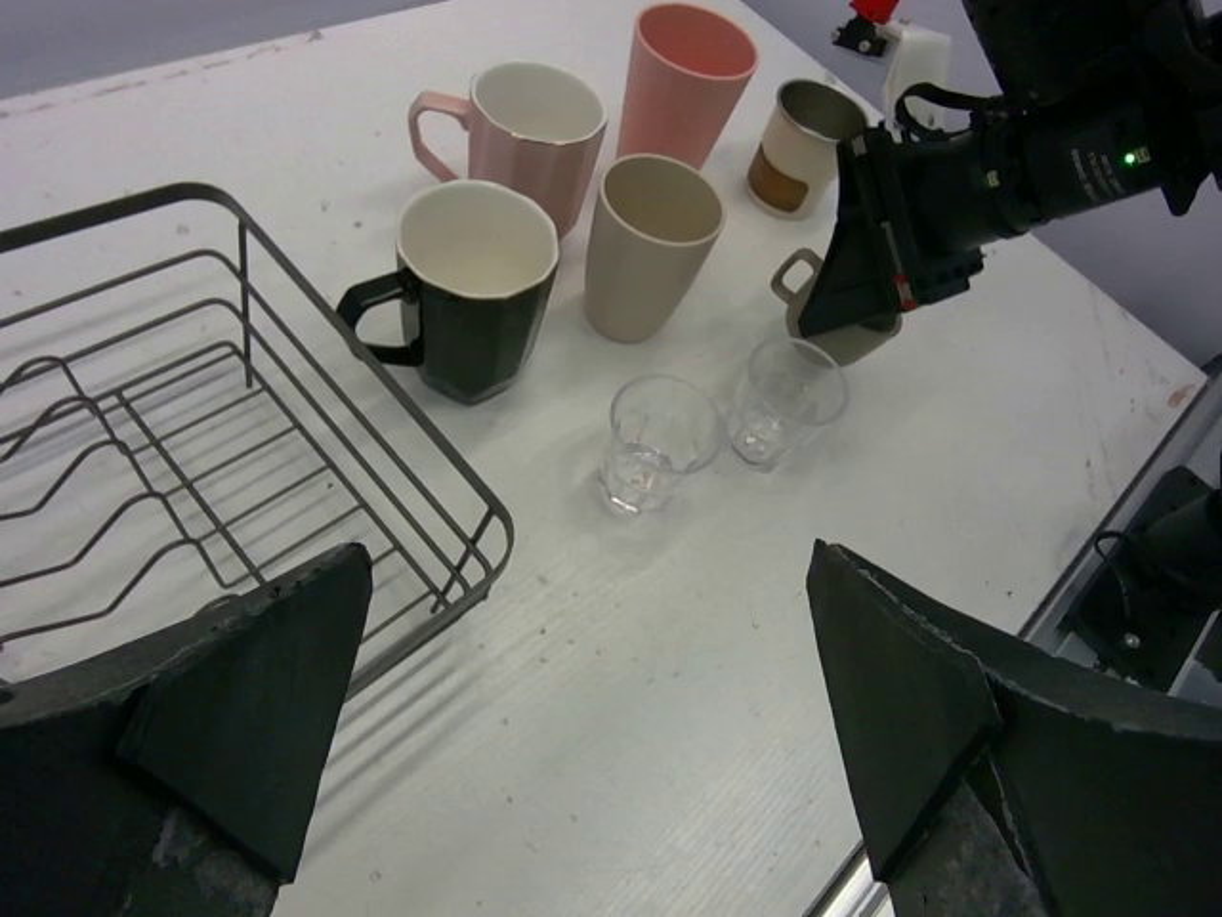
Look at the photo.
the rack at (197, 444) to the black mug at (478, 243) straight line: 0.189 metres
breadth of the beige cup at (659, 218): 0.068 metres
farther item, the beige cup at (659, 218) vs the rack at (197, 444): The beige cup
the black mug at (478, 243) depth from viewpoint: 0.400 metres
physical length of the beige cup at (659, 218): 0.119 metres
